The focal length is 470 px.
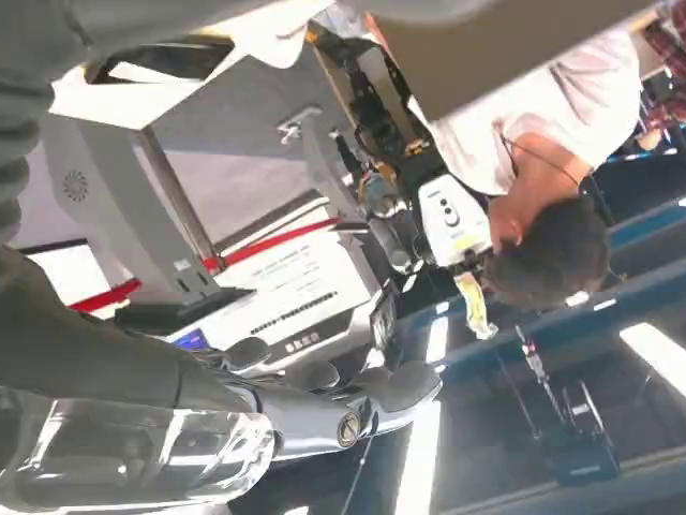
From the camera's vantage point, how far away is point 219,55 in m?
0.53

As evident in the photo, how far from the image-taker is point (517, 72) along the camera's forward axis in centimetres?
26.7

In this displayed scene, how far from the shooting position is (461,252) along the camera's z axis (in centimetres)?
231.4

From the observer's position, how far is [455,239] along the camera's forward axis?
2275 mm

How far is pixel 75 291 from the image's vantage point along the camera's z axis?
3.05 metres

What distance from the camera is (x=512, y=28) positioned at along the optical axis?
27.2cm
